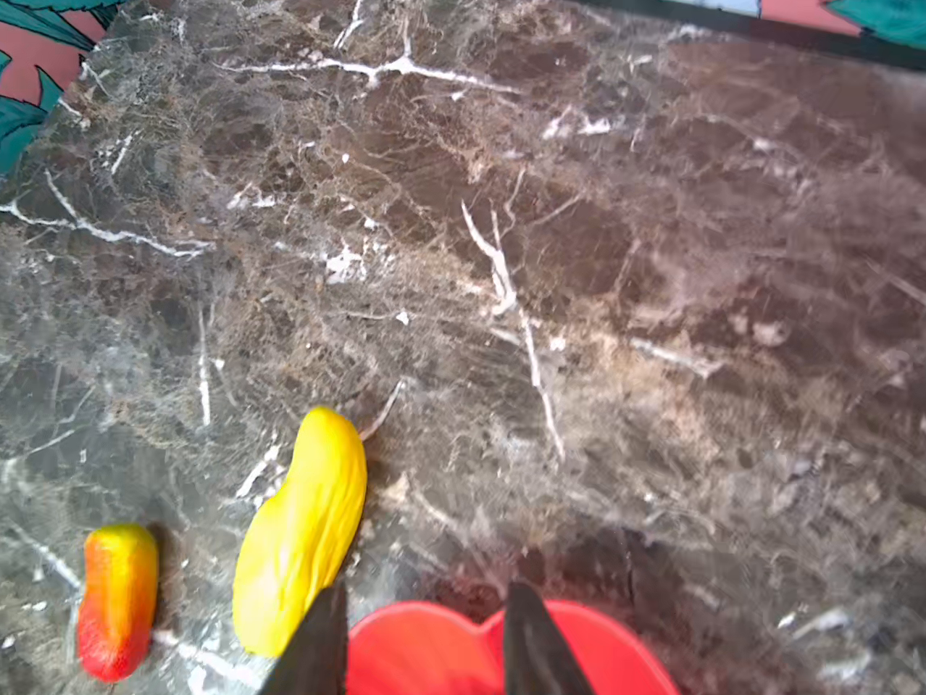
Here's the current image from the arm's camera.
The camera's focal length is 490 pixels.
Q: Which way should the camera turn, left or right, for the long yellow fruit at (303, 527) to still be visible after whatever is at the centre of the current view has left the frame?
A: left
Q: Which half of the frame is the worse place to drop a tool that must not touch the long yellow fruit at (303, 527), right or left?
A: left
